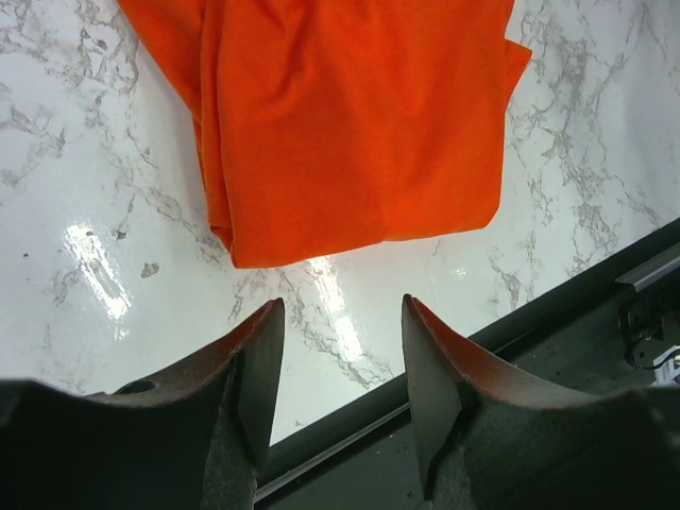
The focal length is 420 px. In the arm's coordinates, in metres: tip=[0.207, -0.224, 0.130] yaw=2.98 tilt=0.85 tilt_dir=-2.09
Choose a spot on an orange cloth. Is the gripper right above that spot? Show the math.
Orange cloth: pixel (351, 116)
Where the gripper would land: (271, 269)
Gap right in the image ≈ 0.035 m
Gap up in the image ≈ 0.086 m
Image right, in the arm's axes = (cos(yaw), sin(yaw)) = (cos(2.98), sin(2.98)) = (-0.987, 0.161)
Image up, in the arm's axes = (-sin(yaw), cos(yaw)) = (-0.161, -0.987)
Move = gap right · image right + gap up · image up = 0.035 · (-0.987, 0.161) + 0.086 · (-0.161, -0.987) = (-0.048, -0.079) m
Target = tip + move = (0.207, -0.224) + (-0.048, -0.079) = (0.159, -0.303) m
Length of the move = √((-0.048)² + (-0.079)²) = 0.092 m
Lined up (within 0.02 m)? 0.092 ≥ 0.02, so no
